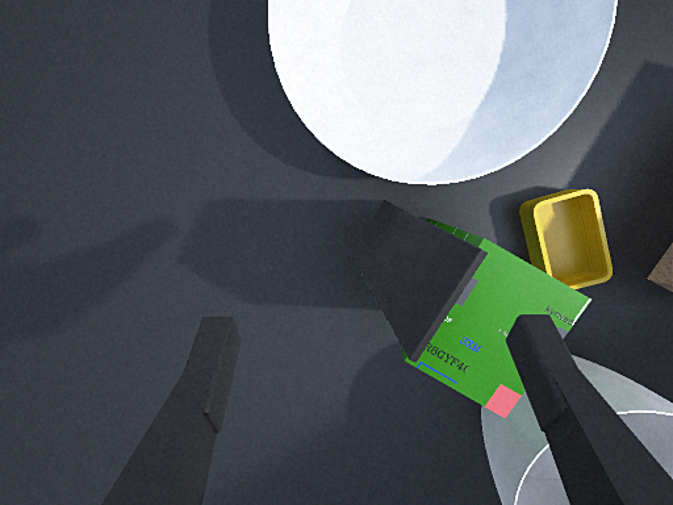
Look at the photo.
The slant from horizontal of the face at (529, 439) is 89°.
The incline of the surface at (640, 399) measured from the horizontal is 89°.
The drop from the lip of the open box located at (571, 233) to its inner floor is 0.021 m.
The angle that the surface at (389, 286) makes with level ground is 77°.
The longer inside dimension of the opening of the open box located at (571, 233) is 0.061 m.
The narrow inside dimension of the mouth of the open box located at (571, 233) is 0.037 m.
